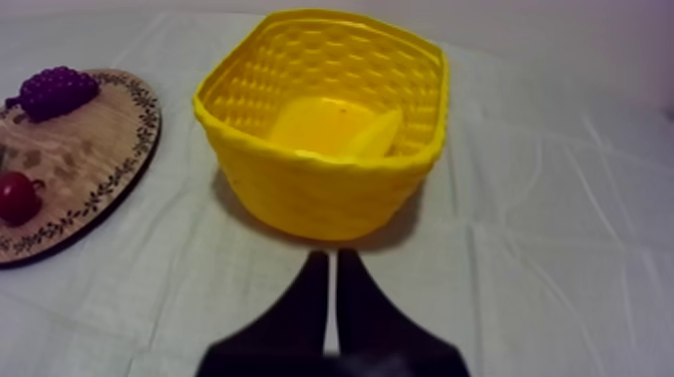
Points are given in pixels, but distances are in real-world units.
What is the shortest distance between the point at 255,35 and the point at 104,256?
23.5 centimetres

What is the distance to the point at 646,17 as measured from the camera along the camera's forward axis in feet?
1.621

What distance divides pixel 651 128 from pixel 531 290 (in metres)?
0.503

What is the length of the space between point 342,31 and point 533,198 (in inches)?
10.46

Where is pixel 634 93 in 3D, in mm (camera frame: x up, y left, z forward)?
(189, -562, 598)

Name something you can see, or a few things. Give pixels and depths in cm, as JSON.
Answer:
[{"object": "banana", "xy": [373, 135], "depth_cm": 38.5}, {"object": "basket", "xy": [321, 196], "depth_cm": 25.4}, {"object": "grapes", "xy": [56, 89], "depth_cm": 35.4}]

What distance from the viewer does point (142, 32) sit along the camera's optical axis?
519 mm

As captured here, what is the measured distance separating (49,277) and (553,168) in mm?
529

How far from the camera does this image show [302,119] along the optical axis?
40.6cm

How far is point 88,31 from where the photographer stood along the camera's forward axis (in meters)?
0.518

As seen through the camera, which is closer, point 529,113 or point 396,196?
point 396,196

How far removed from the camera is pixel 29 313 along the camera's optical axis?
0.732 feet

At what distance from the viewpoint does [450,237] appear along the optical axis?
33.4 cm

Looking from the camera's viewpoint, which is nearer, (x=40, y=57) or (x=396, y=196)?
(x=396, y=196)

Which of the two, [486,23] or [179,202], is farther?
[486,23]

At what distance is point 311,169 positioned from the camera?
0.234 m

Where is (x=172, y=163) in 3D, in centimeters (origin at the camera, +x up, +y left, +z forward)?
(2.5, 16.9, 34.7)

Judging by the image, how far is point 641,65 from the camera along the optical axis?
0.557m
